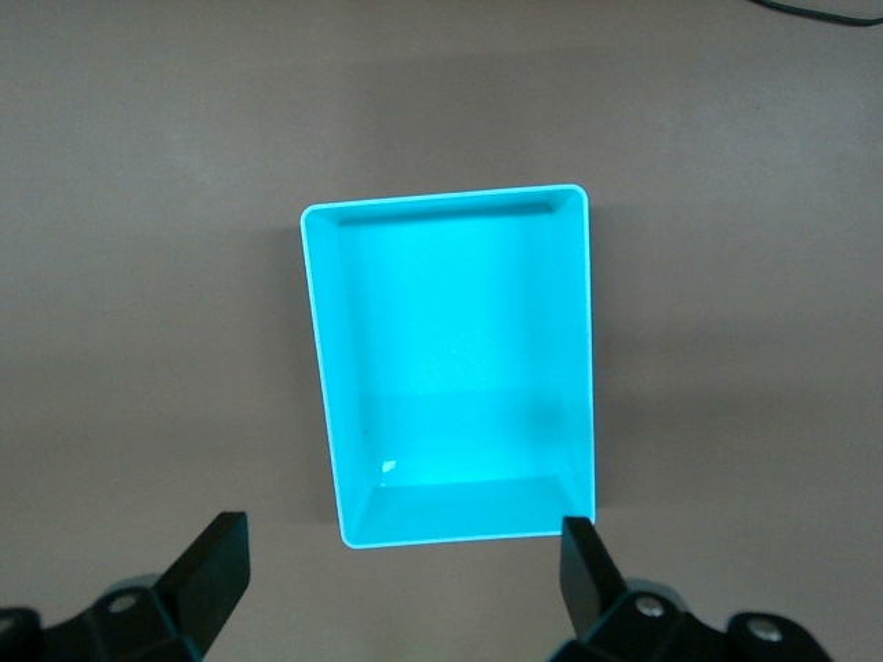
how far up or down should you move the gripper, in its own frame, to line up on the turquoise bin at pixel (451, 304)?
44 millimetres up
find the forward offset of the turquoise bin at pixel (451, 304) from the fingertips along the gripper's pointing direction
395 millimetres
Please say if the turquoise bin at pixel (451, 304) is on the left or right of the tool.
Right
